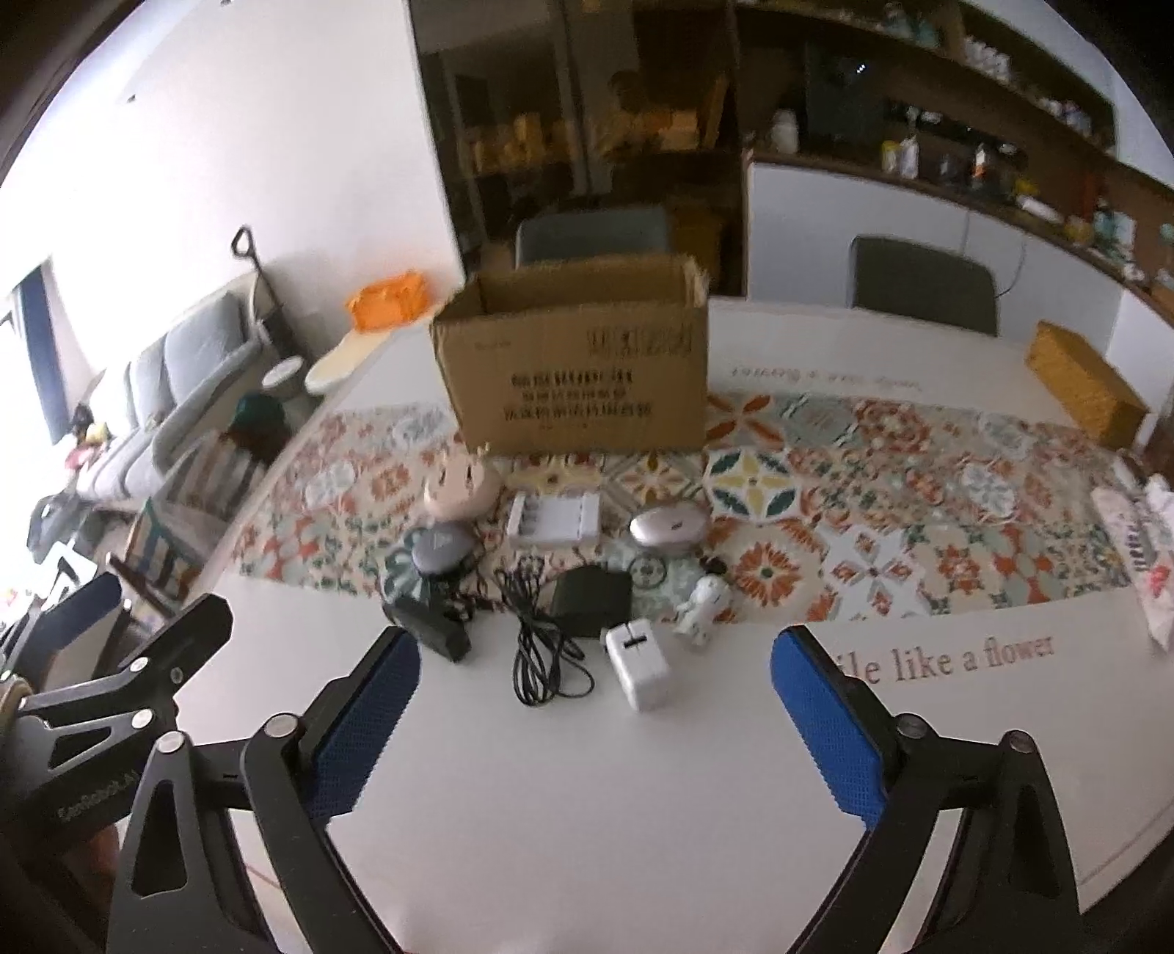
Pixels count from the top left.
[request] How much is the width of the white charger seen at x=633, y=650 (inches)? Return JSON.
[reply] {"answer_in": 1}
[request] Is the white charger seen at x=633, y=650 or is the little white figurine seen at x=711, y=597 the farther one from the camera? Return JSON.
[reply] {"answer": "little white figurine"}
